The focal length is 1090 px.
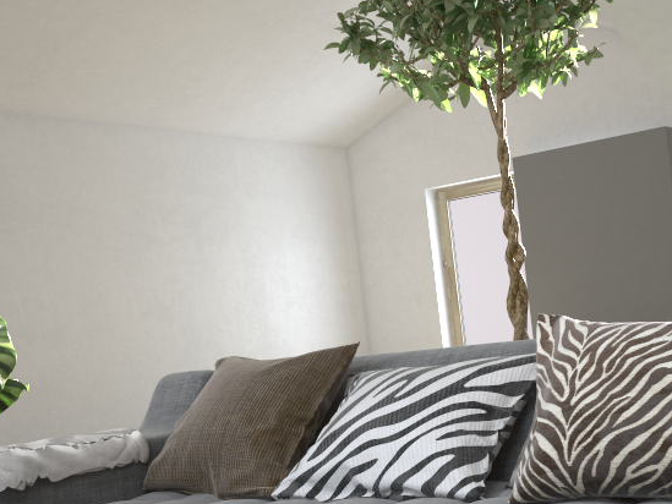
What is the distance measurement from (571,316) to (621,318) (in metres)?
0.52

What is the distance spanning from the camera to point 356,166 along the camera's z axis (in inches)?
478

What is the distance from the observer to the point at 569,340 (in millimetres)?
1927

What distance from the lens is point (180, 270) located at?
10130 millimetres

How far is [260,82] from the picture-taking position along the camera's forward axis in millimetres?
10089

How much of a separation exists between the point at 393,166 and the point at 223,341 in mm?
2809

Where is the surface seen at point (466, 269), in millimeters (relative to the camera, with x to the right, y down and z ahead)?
(1389, 188, 11470)

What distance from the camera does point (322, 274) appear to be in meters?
11.6

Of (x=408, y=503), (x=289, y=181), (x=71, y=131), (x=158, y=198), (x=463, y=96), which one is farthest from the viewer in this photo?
(x=289, y=181)

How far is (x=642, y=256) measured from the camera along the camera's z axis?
963cm

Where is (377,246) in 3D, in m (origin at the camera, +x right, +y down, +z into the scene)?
(0.46, -0.06, 11.96)

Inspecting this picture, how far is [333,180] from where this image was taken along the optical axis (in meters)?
12.0

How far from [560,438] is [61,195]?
795 centimetres

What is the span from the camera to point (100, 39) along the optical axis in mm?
8554

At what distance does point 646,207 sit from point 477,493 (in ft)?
26.4

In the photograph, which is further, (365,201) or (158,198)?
(365,201)

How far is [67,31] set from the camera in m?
8.30

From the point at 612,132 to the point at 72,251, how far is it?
4968 mm

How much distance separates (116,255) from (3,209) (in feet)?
3.61

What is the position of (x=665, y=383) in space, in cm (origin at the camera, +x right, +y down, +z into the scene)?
(53, 21, 171)

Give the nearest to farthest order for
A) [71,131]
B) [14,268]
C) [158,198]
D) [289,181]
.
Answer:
1. [14,268]
2. [71,131]
3. [158,198]
4. [289,181]

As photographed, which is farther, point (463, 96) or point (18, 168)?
point (18, 168)

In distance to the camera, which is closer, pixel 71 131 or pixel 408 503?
pixel 408 503
